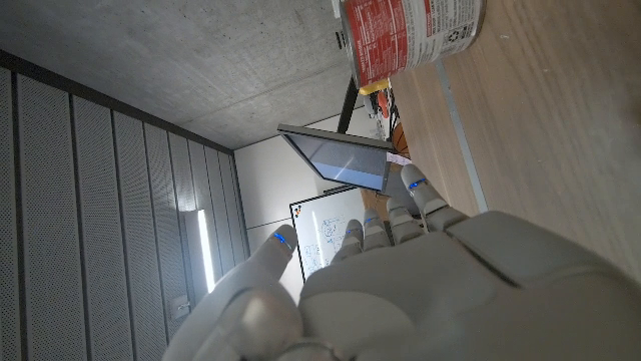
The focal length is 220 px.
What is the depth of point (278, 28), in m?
1.228
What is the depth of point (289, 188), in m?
2.448
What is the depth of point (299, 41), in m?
1.350
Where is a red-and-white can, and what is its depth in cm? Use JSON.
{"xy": [404, 33], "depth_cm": 17.2}
